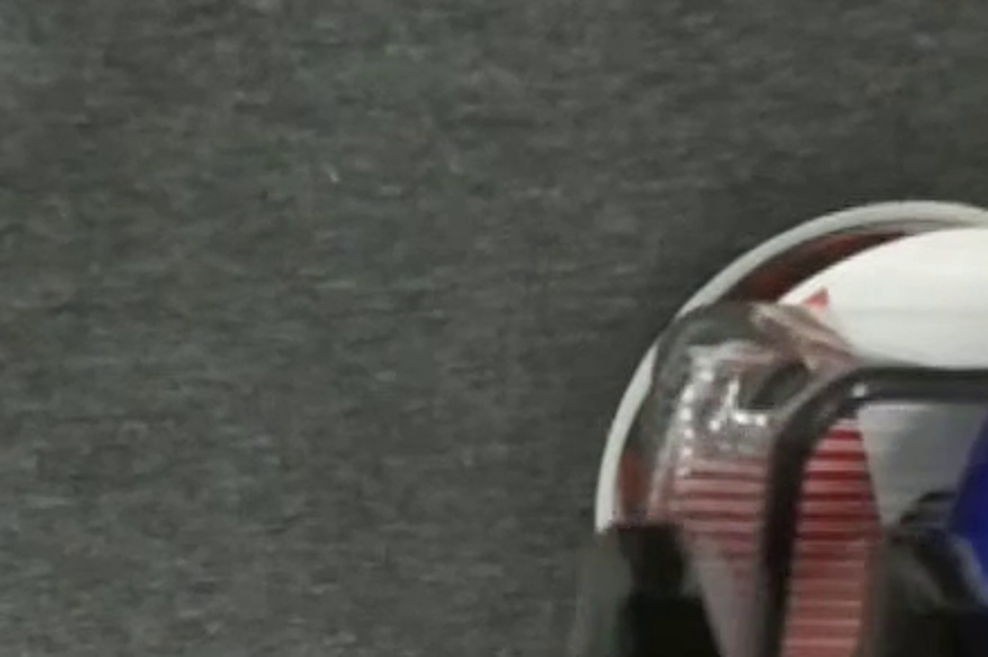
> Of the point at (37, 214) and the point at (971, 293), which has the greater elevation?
The point at (971, 293)
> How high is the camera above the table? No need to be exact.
Approx. 25 cm
